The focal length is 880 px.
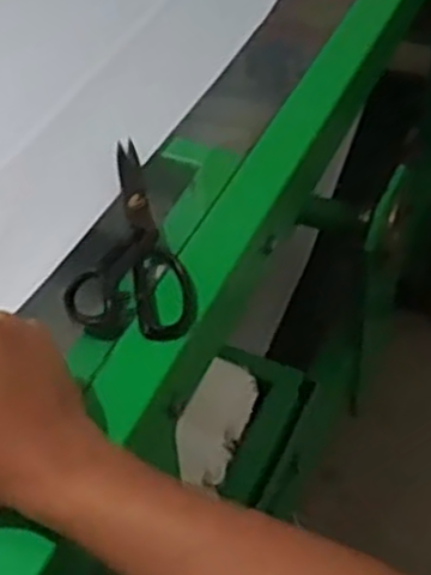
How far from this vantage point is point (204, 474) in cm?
84.6

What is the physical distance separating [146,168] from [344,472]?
98.2 centimetres

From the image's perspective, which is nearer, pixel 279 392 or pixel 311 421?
pixel 279 392

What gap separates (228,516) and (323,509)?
3.862 feet

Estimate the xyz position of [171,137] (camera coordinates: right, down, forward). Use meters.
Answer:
(-0.035, -0.118, 0.688)

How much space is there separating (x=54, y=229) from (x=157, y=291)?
9.7 cm

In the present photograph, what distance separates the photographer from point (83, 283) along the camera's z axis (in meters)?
0.571

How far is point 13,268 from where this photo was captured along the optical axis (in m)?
0.574

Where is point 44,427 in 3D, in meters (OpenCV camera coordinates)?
(-0.085, 0.069, 0.431)

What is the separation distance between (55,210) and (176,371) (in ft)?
0.544

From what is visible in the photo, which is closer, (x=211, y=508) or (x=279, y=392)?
(x=211, y=508)

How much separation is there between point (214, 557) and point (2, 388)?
5.18 inches

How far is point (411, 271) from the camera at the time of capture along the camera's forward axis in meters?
1.643

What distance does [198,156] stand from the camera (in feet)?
2.219

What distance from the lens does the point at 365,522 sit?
1.526 metres

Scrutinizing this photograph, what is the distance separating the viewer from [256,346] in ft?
3.795

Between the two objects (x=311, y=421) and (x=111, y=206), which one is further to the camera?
(x=311, y=421)

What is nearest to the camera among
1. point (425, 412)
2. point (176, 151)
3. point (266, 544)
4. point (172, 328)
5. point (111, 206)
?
point (266, 544)

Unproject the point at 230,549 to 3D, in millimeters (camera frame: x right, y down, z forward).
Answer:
(6, 115, 393)

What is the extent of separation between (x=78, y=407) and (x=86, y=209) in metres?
0.203

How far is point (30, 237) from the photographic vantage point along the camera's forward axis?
60.4cm

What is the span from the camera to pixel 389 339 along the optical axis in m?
1.435

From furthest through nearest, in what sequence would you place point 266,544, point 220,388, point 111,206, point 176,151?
point 220,388
point 176,151
point 111,206
point 266,544
